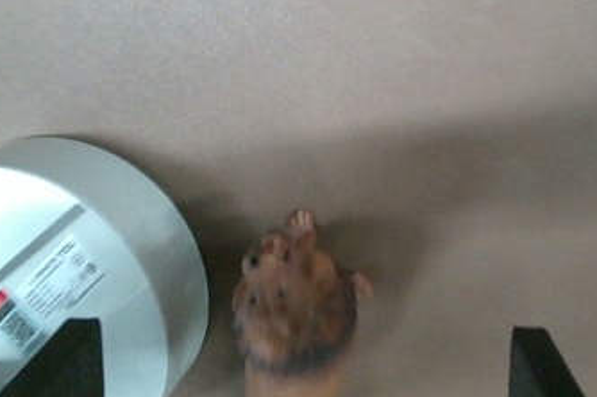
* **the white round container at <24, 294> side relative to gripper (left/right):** left
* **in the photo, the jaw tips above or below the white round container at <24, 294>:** below
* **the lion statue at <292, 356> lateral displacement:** 0.5 cm to the left
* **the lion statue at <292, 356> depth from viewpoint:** 17.8 cm
